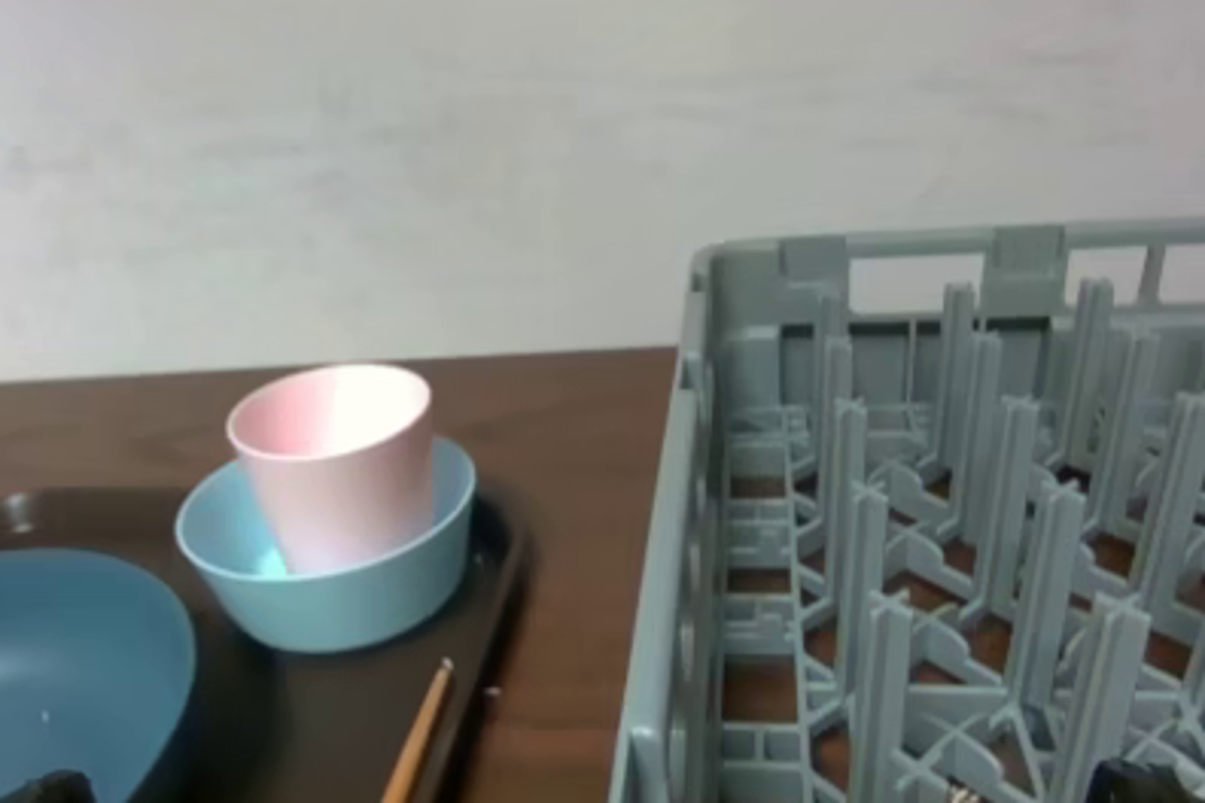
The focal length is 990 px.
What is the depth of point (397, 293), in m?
0.620
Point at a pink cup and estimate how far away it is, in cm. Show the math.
Position in the image: (330, 424)
Endpoints: (256, 500), (429, 423)
Span in pixels = sqrt((429 - 256)^2 + (500 - 423)^2) = 189 px
True span: about 6.8 cm
Distance from the camera = focal length * true span / span in pixels = 990 * 6.8 / 189 = 35.6 cm
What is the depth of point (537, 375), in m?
0.598
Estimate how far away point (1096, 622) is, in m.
0.230
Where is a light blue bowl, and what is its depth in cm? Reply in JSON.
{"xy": [339, 609], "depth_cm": 36.3}
